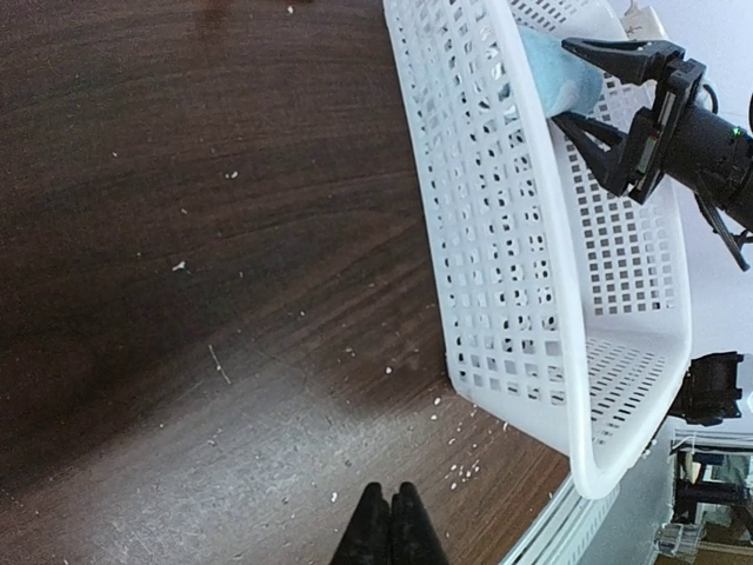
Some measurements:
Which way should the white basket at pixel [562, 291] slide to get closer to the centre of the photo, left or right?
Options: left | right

left

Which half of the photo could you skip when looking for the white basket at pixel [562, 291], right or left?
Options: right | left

left

